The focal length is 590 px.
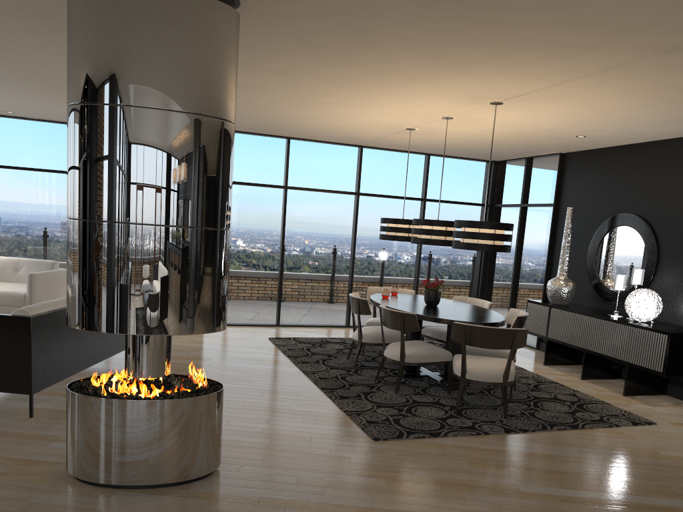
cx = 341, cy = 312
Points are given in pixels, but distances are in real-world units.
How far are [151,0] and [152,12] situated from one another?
0.06m

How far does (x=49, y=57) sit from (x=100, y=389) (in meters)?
3.06

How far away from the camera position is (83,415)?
3262 mm

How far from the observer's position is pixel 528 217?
8655 millimetres

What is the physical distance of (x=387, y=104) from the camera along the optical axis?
5675 millimetres

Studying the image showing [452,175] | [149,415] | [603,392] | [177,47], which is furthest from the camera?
[452,175]

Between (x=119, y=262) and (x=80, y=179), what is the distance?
1.56 feet

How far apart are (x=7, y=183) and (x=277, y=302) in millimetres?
4195

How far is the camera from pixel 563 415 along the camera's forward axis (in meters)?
5.25

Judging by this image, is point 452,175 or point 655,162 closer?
point 655,162

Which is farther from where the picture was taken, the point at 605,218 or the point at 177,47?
the point at 605,218

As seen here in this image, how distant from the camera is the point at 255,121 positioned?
724 centimetres

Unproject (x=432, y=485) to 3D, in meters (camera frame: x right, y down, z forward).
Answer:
(0.57, 1.07, 3.66)

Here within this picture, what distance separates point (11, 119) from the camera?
27.3 ft

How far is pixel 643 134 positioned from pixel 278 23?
4486 millimetres

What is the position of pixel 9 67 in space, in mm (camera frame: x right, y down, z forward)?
(-2963, -2188, 5246)

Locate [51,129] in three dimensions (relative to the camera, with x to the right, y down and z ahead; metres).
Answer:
(-4.18, -2.64, 8.49)

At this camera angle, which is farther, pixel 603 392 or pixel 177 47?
pixel 603 392

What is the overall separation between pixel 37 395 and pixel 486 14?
4.32 meters

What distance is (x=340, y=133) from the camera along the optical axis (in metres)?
7.65

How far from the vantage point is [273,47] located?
4078mm

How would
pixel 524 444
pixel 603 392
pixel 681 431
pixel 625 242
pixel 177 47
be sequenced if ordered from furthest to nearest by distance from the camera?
pixel 625 242 > pixel 603 392 > pixel 681 431 > pixel 524 444 > pixel 177 47

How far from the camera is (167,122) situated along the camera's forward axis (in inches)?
120
